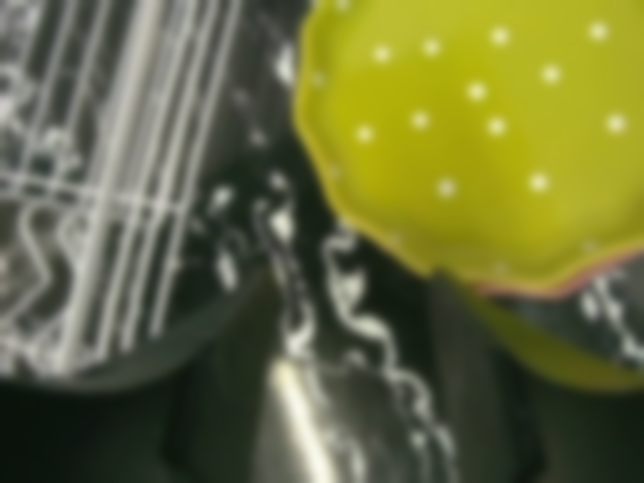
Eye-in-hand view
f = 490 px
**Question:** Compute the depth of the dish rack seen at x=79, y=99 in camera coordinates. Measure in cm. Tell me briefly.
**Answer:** The camera is 36.6 centimeters from the dish rack seen at x=79, y=99.

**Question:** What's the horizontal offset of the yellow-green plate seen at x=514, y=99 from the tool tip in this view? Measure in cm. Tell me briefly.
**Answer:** My estimate is 7.9 centimeters right.

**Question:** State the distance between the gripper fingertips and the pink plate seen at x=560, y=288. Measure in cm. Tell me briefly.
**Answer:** I'd put it at 11.4 centimeters.

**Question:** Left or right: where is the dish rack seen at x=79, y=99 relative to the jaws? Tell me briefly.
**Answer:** That's left.

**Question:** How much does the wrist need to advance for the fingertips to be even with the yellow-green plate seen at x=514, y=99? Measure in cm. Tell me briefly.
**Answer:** Approximately 11.5 centimeters.

